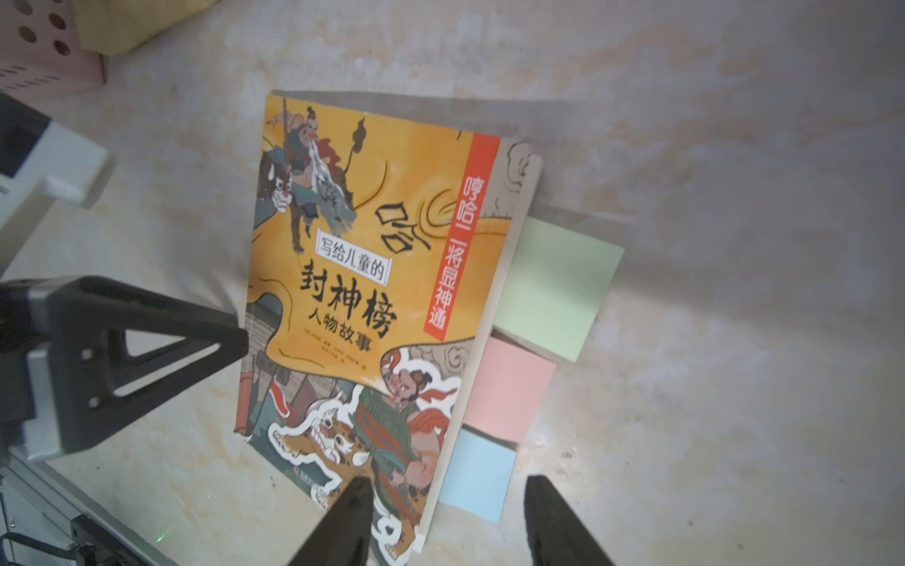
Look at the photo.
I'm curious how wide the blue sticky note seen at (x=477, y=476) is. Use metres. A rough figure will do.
0.04 metres

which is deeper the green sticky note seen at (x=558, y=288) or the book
the book

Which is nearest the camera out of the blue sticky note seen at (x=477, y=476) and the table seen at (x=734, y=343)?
the table

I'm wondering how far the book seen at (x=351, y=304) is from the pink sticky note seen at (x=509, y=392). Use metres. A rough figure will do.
0.10 metres

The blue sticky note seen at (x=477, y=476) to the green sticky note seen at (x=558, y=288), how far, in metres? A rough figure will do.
0.11 metres

